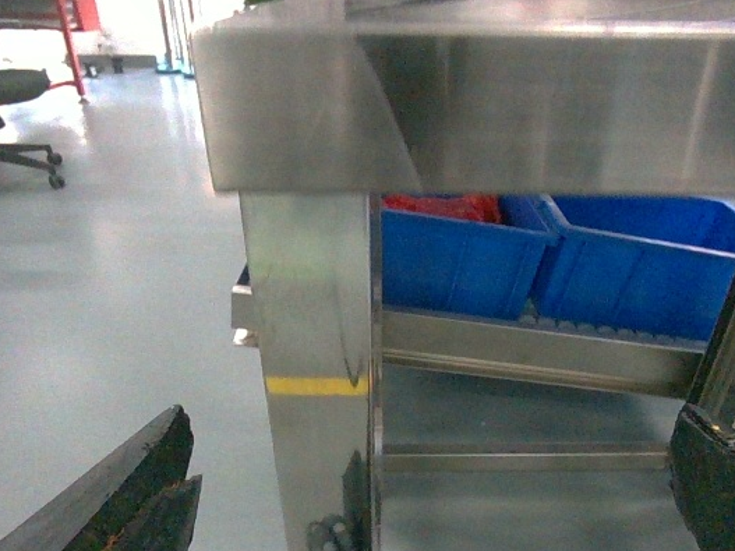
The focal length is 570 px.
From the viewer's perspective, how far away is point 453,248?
2.928ft

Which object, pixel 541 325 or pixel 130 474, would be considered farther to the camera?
pixel 541 325

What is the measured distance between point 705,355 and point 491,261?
38.5 cm

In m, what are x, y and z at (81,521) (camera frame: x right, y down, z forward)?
(-0.036, 0.031, 0.069)

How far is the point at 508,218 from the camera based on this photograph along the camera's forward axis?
112.6 centimetres

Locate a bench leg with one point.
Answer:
(318, 416)

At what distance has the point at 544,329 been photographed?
0.92 m

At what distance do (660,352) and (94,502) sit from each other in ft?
3.30

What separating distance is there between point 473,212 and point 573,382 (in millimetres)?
361

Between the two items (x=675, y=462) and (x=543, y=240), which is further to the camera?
(x=543, y=240)

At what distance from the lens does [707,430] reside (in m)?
0.09

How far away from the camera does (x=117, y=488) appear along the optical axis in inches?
2.93

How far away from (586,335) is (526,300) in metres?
0.12

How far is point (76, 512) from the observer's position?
7.1cm

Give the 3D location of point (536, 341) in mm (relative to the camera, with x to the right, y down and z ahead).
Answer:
(278, 109, 919)

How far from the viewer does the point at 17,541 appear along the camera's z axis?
6.7 cm

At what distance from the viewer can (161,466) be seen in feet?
0.28
